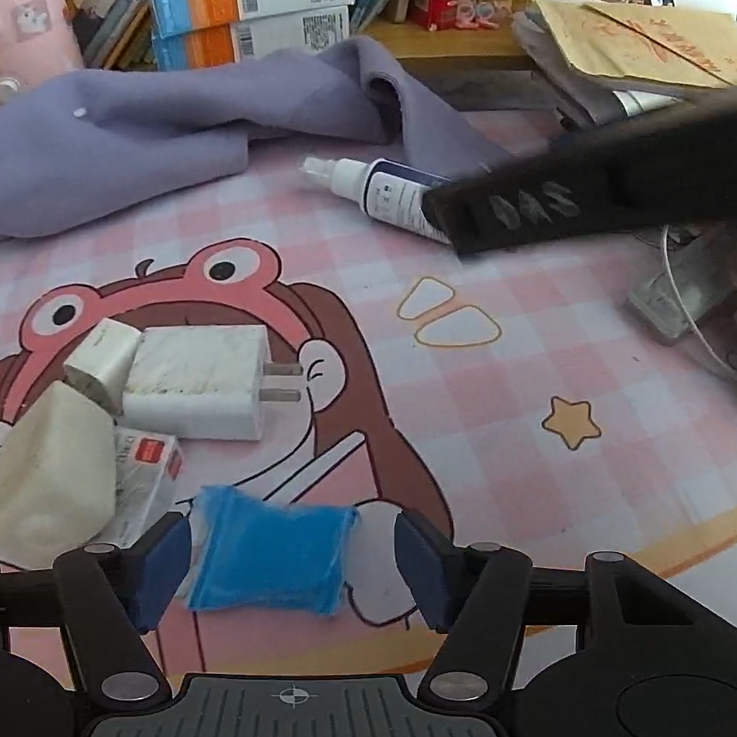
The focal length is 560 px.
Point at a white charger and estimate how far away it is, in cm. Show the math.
Pixel: (197, 384)
Endpoints: (210, 438), (213, 325)
Size in the image = √((213 − 210)² + (438 − 325)²) = 113 px
True size ≈ 4.5 cm
Depth = focal length × true size ÷ size in the image = 560 × 4.5 ÷ 113 = 22.3 cm
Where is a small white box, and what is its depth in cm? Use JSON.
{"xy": [143, 478], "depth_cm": 19.5}
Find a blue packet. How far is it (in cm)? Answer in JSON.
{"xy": [267, 559], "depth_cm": 18.2}
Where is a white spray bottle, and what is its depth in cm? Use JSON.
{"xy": [385, 188], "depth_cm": 27.6}
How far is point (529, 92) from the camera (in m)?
0.39
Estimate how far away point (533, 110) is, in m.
0.38
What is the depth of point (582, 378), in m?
0.22
